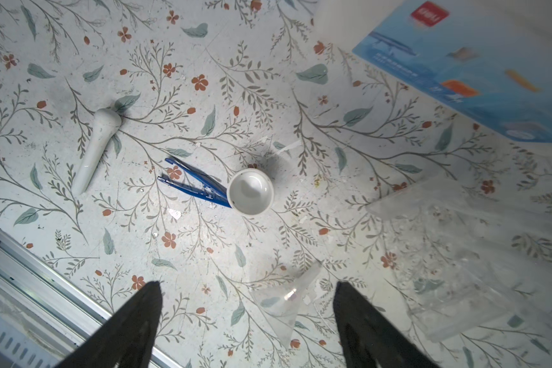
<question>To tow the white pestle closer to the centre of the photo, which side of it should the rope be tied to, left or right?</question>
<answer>right</answer>
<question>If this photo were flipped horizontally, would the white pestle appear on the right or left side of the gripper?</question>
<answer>right</answer>
